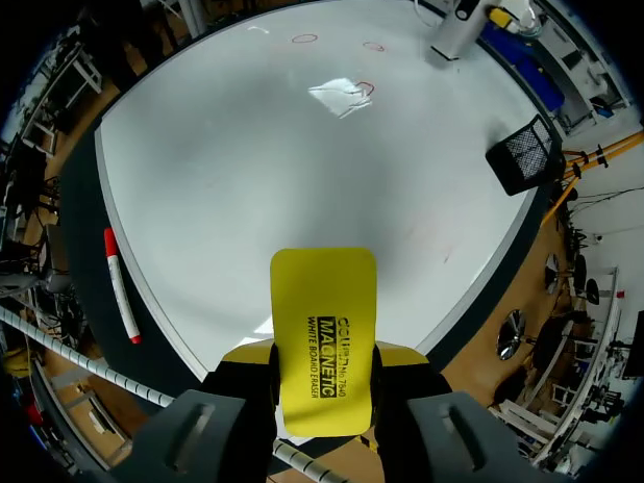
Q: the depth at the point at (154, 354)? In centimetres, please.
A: 17.0
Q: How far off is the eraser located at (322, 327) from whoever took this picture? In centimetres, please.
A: 8.7
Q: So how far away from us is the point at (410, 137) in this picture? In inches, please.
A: 8.6
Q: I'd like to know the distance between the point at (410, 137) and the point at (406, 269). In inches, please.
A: 5.9
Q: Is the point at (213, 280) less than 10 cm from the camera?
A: No.
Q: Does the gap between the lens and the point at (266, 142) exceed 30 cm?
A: No.
